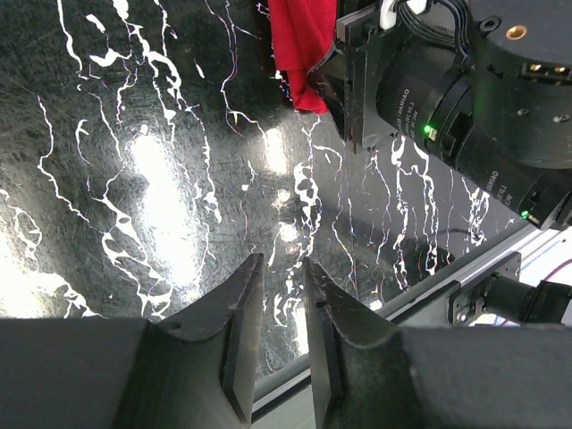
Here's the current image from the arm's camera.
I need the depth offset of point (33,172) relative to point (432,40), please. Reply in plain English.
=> Point (33,172) is 0.043 meters farther back.
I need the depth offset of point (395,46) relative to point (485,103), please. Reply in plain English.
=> Point (395,46) is 0.052 meters farther back.
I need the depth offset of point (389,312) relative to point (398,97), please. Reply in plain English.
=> Point (389,312) is 0.268 meters farther back.
